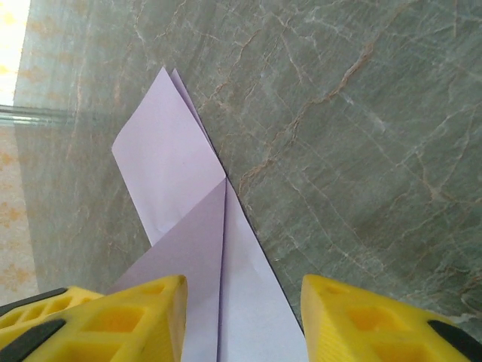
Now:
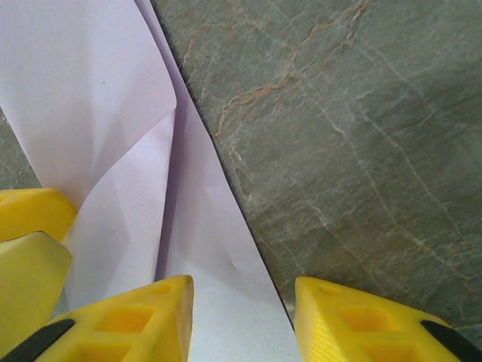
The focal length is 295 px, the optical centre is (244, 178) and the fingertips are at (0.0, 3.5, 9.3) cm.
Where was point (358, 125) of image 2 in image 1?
[304, 185]
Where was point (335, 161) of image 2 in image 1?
[297, 207]
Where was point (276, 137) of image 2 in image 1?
[267, 195]
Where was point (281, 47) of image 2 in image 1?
[263, 144]
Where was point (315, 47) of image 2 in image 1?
[279, 143]
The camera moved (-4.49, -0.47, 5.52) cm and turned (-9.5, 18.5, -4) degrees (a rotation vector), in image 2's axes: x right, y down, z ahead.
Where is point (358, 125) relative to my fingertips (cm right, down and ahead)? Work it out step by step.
In image 1: (304, 185)
Lens distortion: small
Without the rotation = (304, 185) rotated by (9.5, -18.5, 4) degrees = (209, 136)
Shift in x = 209 − 358 = -149 px
Pixels from centre = 209 − 244 = -35 px
Depth = (focal length × move right − pixels from centre × move ahead) / shift = (295 × (-4.49) − (-35) × 5.52) / (-149) = (-1324.55 − (-193.2)) / (-149) = -1131.35 / (-149) = 7.6 cm
Right of the camera = (x − centre x) × depth / focal length = (358 − 244) × 7.6 / 295 = 2.9 cm
Down from the camera = (y − centre y) × depth / focal length = (125 − 178) × 7.6 / 295 = -1.4 cm
Offset = (right, down, depth) − fingertips = (2.9, -1.4, 7.6) − (0.0, 3.5, 9.3) = (2.9, -4.9, -1.7) cm
Between the fingers? no
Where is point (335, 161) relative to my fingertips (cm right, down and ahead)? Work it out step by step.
In image 1: (297, 207)
Lens distortion: small
Without the rotation = (297, 207) rotated by (9.5, -18.5, 4) degrees = (200, 158)
Shift in x = 200 − 335 = -135 px
Pixels from centre = 200 − 244 = -44 px
Depth = (focal length × move right − pixels from centre × move ahead) / shift = (295 × (-4.49) − (-44) × 5.52) / (-135) = (-1324.55 − (-242.88)) / (-135) = -1081.67 / (-135) = 8.0 cm
Right of the camera = (x − centre x) × depth / focal length = (335 − 244) × 8.0 / 295 = 2.5 cm
Down from the camera = (y − centre y) × depth / focal length = (161 − 178) × 8.0 / 295 = -0.5 cm
Offset = (right, down, depth) − fingertips = (2.5, -0.5, 8.0) − (0.0, 3.5, 9.3) = (2.5, -4.0, -1.3) cm
Between the fingers? no
